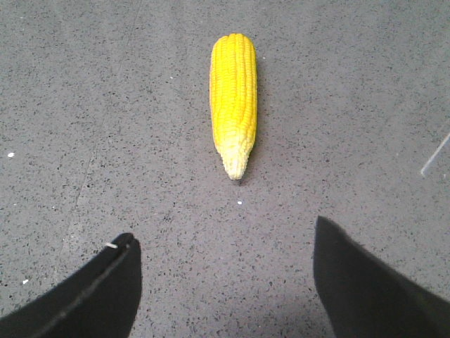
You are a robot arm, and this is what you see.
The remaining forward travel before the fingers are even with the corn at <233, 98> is 239 mm.
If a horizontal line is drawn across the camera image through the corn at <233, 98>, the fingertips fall below it.
